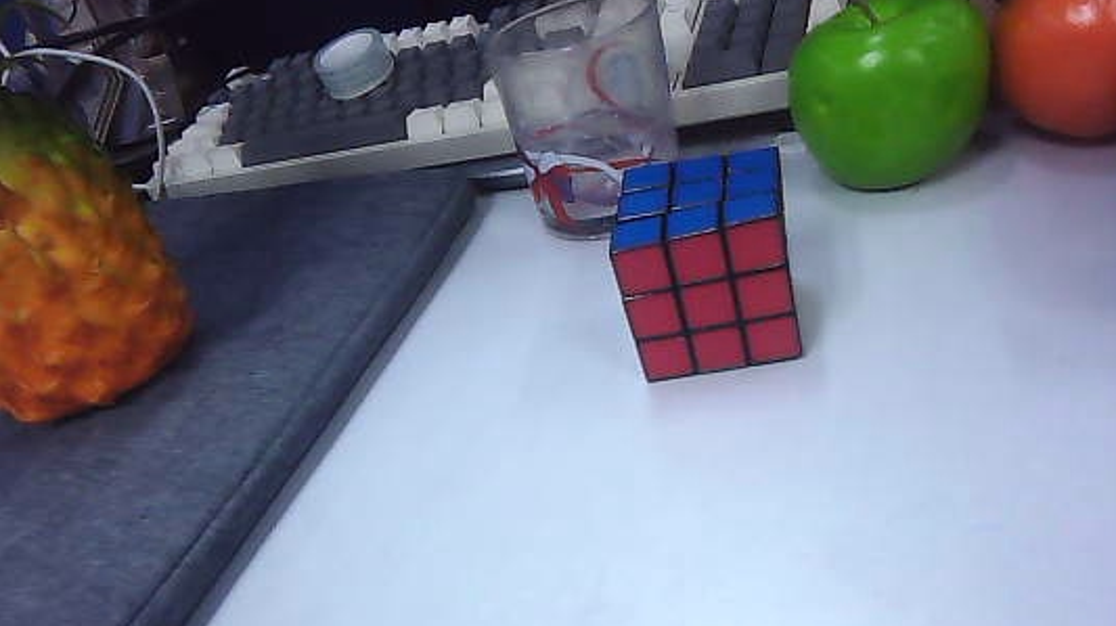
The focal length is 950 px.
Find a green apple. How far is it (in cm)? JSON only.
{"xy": [890, 78], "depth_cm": 38.2}
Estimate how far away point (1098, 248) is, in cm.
35.0
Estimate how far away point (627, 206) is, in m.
0.345
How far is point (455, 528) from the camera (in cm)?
32.5
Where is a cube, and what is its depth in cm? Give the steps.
Location: (698, 256)
Endpoints: (688, 160), (717, 370)
Size in pixels = √((717 − 688)² + (370 − 160)²) = 212 px
Actual size ≈ 7.9 cm
Depth = focal length × actual size / size in pixels = 950 × 7.9 / 212 = 35.4 cm
